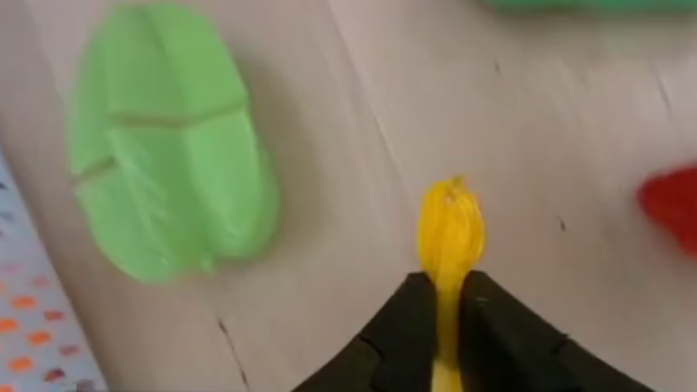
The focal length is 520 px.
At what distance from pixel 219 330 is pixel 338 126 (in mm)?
70

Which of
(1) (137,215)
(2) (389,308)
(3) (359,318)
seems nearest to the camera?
(2) (389,308)

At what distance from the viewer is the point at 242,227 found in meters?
0.124

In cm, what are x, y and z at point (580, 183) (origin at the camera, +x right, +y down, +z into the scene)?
(6.2, -0.3, 13.2)

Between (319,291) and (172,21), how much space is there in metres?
0.082

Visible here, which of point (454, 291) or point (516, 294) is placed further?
point (516, 294)

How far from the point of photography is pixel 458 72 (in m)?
0.143

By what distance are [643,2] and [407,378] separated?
113mm

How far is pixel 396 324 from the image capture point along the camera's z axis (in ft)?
0.252

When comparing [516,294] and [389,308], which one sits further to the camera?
[516,294]

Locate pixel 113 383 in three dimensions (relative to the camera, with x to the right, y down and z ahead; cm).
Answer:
(-7.2, 5.7, 16.3)

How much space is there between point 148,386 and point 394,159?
0.331 feet

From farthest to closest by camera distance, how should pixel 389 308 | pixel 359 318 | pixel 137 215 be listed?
pixel 359 318 > pixel 137 215 > pixel 389 308

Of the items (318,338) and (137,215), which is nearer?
(137,215)

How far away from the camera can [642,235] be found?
12.7 cm

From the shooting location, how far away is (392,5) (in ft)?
0.489

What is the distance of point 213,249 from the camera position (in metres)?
0.127

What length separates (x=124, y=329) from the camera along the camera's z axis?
16.3cm

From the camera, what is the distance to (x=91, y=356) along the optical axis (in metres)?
0.162

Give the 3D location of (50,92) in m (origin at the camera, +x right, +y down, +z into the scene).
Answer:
(-0.096, -0.033, 0.177)

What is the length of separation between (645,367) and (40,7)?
0.215 m

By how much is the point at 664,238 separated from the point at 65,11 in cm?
19.5

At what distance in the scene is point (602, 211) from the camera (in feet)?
0.427
